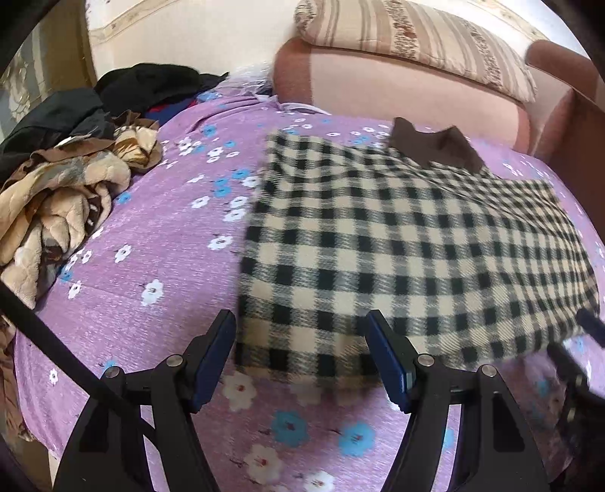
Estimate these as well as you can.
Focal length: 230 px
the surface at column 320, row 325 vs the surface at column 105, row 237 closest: the surface at column 320, row 325
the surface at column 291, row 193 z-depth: 20 centimeters
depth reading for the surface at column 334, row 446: 10 centimeters
